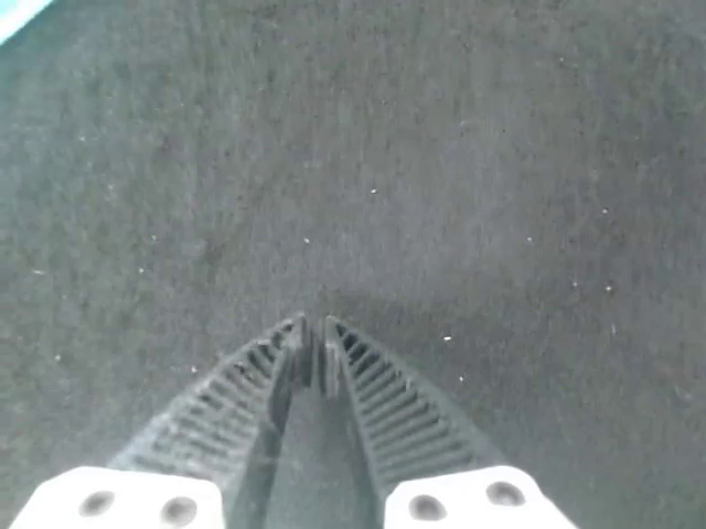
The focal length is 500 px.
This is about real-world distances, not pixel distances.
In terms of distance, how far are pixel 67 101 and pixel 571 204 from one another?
149 millimetres

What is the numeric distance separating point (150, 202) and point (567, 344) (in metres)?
0.12

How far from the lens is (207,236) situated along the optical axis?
14.2 centimetres

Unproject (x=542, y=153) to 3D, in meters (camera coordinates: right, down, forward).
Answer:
(0.057, -0.031, 0.146)

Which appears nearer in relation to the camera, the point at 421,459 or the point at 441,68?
the point at 421,459

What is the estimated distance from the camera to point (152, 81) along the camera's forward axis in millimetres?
146

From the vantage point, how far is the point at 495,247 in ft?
0.47

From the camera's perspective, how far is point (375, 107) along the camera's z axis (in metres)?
0.15

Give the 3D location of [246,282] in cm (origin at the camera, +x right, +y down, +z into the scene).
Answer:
(-2.8, 0.6, 14.2)

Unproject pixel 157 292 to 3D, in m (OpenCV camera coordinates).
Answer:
(-0.053, 0.009, 0.141)

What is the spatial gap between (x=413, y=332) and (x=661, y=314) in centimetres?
7.0

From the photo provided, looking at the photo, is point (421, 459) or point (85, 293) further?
point (85, 293)

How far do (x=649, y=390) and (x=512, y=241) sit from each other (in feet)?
0.18

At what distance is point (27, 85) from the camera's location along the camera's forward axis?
14.6 cm

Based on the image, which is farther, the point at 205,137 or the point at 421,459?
the point at 205,137

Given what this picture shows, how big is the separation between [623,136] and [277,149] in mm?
101

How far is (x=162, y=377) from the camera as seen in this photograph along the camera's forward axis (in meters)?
0.14

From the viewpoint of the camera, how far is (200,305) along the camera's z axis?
14.1 centimetres

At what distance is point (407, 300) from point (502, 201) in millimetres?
40

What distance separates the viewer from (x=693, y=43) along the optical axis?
0.15 meters

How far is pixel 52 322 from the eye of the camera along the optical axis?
139 mm
